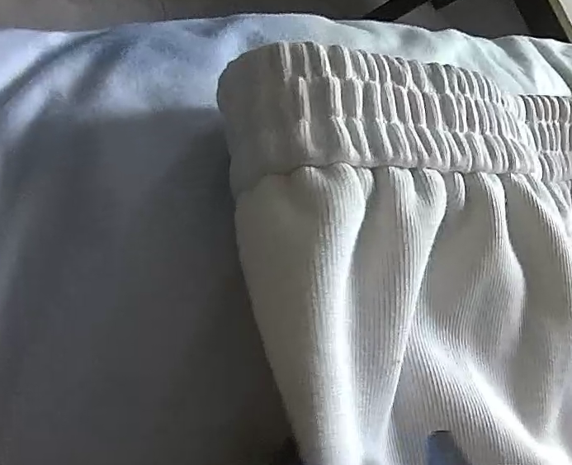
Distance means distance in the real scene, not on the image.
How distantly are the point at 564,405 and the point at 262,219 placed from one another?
133 mm

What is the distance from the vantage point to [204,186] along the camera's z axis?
0.183 metres

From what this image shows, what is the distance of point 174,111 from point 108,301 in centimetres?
6.6

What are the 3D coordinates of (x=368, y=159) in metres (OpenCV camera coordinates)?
(0.024, -0.021, 0.177)

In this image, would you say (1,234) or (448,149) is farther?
(448,149)

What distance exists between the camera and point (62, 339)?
149 millimetres

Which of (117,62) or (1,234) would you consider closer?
(1,234)

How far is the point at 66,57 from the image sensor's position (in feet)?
0.627

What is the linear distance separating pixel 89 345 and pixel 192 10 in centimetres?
97.5

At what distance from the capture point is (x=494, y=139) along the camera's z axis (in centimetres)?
20.9

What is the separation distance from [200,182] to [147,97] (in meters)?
0.036

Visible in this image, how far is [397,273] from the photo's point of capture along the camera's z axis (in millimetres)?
168

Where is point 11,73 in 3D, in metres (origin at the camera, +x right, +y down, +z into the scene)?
(-0.087, -0.051, 0.177)

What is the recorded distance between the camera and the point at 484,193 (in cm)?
20.3

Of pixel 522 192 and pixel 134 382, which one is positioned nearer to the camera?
pixel 134 382

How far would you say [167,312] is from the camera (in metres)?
0.164

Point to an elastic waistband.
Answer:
(419,120)

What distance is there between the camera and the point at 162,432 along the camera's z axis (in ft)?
0.500
